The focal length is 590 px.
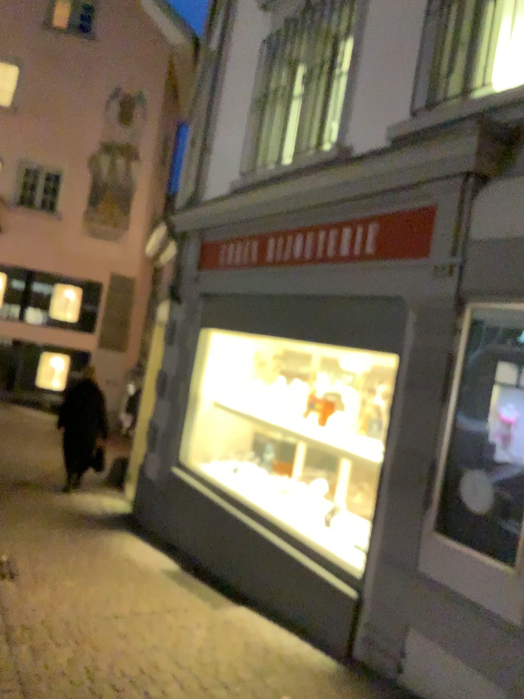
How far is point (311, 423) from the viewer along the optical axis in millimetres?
4895

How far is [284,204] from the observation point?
4113mm

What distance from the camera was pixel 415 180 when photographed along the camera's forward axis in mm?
3137

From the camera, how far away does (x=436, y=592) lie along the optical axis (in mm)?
2756

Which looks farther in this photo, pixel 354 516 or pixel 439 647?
pixel 354 516

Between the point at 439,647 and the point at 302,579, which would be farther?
the point at 302,579

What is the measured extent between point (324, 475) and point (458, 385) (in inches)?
75.8

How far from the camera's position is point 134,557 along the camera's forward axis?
183 inches

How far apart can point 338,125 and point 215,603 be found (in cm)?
326

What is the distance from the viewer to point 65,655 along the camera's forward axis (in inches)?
111

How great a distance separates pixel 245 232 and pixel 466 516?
296 cm

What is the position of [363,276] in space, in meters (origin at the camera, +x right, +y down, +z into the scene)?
(0.62, -0.40, 3.58)

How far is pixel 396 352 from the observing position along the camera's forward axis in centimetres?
330

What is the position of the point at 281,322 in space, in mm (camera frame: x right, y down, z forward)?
(148, -146, 4363)

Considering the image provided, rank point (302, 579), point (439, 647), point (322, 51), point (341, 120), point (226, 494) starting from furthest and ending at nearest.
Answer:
point (226, 494) > point (322, 51) > point (341, 120) > point (302, 579) > point (439, 647)

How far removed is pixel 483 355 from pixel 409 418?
527mm

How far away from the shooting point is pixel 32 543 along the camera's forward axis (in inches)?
176

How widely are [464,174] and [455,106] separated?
0.37 m

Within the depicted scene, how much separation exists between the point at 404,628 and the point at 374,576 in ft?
0.94

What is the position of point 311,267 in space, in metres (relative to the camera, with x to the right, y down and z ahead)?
(0.34, -0.51, 4.05)

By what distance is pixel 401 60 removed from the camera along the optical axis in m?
3.57

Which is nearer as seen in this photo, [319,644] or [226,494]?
[319,644]

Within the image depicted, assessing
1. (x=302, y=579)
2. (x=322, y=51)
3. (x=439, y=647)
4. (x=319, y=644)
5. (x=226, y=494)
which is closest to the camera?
(x=439, y=647)
